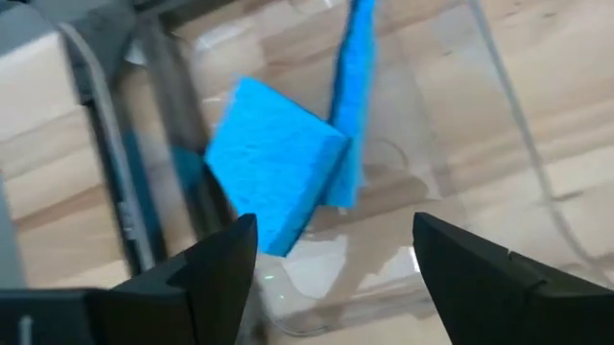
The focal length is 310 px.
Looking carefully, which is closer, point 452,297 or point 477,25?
point 452,297

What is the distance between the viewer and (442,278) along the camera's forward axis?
0.284 ft

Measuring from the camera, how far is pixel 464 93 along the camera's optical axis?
0.645 feet

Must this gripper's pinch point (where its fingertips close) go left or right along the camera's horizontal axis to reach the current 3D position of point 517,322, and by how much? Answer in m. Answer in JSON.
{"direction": "right", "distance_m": 0.031}

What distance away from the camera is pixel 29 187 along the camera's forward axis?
255 millimetres

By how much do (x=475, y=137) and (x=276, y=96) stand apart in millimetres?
129

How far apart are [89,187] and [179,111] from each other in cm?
10.5

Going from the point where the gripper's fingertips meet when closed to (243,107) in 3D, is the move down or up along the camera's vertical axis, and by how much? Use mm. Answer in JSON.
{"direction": "up", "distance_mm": 56}

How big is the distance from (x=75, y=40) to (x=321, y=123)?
0.21m

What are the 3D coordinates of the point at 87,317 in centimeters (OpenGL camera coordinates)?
(-2.5, -1.6, -3.5)

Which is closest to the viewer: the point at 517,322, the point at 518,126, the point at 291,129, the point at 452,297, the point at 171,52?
the point at 517,322

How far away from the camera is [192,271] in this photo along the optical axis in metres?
0.07

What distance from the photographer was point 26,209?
0.838 feet

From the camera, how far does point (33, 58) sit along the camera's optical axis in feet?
0.84

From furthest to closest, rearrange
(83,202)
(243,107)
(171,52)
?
(83,202) > (171,52) > (243,107)

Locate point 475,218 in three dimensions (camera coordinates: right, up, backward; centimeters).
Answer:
(10.4, -2.7, -19.3)

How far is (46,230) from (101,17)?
0.17 meters

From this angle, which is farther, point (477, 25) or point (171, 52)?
point (171, 52)

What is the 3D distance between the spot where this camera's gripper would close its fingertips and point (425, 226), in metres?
0.03

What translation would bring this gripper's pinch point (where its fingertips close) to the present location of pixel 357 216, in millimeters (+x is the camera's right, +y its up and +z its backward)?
(22, -8, -97)

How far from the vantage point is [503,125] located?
19.2cm

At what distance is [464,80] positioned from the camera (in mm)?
197

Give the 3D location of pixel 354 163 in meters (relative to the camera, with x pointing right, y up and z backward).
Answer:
(0.021, 0.005, -0.143)

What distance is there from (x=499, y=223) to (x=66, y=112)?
0.33 meters

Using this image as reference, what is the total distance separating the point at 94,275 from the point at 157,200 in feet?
0.26

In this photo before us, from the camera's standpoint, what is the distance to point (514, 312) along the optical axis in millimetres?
61

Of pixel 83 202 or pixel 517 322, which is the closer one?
pixel 517 322
